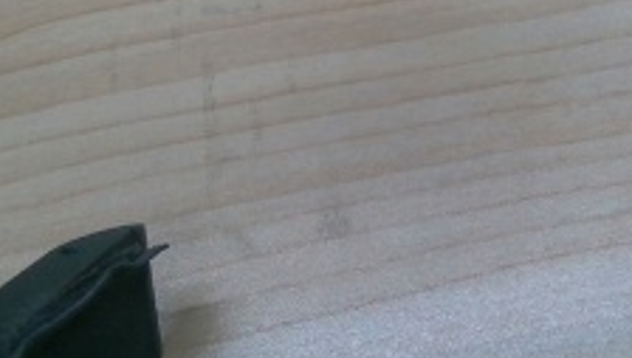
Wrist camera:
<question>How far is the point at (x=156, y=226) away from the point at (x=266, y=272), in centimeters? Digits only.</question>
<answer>2.3</answer>
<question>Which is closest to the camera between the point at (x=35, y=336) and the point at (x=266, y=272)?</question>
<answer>point at (x=35, y=336)</answer>
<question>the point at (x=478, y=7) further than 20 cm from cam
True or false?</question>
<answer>False.</answer>
